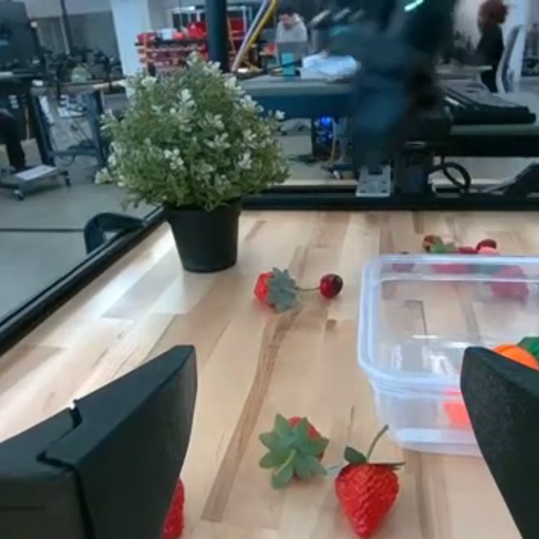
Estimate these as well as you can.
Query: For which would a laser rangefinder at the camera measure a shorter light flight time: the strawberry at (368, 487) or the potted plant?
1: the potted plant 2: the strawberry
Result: 2
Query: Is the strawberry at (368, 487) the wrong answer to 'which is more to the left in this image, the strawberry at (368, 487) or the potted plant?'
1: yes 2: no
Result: 1
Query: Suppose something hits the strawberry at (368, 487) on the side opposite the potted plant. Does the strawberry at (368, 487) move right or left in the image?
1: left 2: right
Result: 1
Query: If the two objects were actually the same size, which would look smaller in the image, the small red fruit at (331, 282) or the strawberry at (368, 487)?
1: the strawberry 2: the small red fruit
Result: 2
